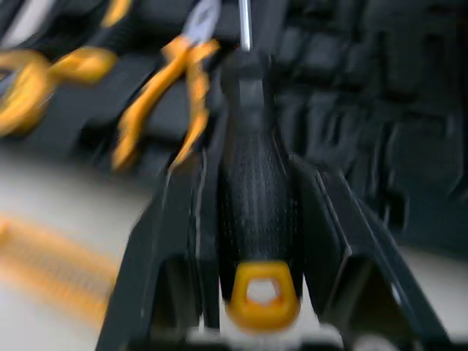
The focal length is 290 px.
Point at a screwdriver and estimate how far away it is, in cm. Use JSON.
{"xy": [259, 197], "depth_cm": 7.0}
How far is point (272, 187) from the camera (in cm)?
7.1
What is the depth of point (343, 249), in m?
0.06
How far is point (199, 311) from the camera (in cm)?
6.1
